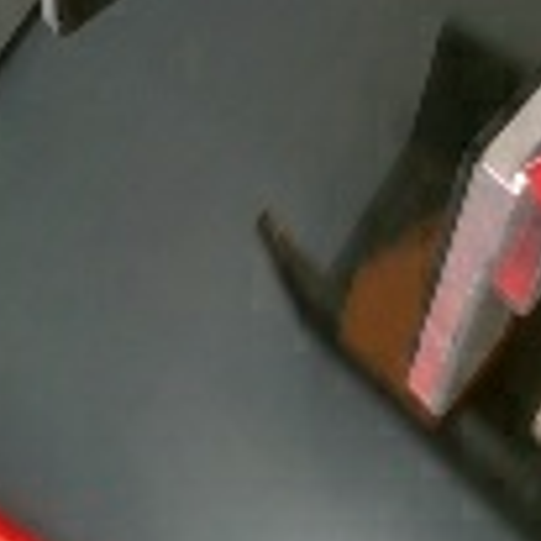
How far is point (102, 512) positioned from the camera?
34.8cm

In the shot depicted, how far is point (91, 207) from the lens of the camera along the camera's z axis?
39.8cm

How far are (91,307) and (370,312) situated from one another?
0.539 ft

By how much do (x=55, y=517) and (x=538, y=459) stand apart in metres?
0.199

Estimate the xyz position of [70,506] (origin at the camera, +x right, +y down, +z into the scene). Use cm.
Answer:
(-8.8, 7.8, 35.3)

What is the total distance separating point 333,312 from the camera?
0.936 feet

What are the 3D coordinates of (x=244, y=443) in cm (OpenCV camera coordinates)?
(-1.1, 5.4, 34.2)

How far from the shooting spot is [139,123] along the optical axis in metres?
0.407

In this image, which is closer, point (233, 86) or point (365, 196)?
point (365, 196)

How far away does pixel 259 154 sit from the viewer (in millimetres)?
383

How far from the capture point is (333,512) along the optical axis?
325mm

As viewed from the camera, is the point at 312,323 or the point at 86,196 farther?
the point at 86,196

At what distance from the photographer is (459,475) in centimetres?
31.0

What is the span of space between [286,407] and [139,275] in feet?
0.286

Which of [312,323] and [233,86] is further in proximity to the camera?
[233,86]

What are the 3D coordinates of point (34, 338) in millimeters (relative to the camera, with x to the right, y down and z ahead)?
(-113, 24, 384)

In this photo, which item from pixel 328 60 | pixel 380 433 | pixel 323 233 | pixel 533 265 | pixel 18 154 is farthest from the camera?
pixel 18 154

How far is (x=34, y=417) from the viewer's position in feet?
1.217

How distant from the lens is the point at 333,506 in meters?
0.326

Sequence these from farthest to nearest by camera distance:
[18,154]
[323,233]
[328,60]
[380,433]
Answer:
1. [18,154]
2. [328,60]
3. [323,233]
4. [380,433]

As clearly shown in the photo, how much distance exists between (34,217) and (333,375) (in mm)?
166

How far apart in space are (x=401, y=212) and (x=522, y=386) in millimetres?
73

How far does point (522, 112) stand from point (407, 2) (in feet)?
0.962
